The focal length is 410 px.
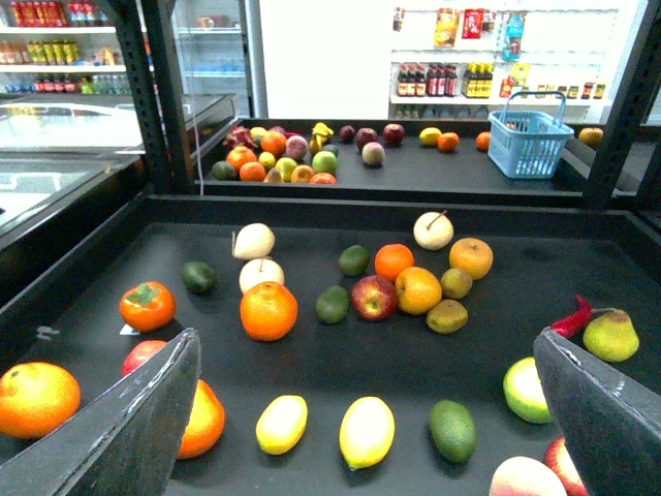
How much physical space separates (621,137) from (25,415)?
120.3 centimetres

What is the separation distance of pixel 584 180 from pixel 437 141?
605mm

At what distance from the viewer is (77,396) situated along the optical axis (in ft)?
1.817

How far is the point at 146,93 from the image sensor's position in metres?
0.930

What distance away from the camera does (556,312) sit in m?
0.754

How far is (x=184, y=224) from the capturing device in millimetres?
1057

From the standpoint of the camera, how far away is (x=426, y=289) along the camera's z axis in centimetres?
73.1

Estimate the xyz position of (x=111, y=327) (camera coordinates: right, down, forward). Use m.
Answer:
(-0.392, 0.132, 0.729)

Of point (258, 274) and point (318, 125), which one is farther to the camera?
point (318, 125)

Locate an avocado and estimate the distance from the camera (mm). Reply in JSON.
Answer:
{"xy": [452, 428], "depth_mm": 506}

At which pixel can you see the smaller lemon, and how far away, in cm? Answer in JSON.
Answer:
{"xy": [280, 424], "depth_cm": 51.0}

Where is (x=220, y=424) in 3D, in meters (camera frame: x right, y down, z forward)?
(-0.141, 0.219, 0.524)

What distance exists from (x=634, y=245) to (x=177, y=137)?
43.08 inches

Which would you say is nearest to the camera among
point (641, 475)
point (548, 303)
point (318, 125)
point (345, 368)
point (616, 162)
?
point (641, 475)

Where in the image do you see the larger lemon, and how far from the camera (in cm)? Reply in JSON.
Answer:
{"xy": [366, 430], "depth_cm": 49.4}

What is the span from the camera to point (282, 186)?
111.8 centimetres

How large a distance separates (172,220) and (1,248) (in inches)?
16.11

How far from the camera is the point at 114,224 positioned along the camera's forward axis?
92.3 centimetres

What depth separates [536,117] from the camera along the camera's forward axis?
4.981 ft

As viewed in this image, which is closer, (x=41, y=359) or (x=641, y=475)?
(x=641, y=475)

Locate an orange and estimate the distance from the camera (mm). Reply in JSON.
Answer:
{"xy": [268, 310], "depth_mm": 660}
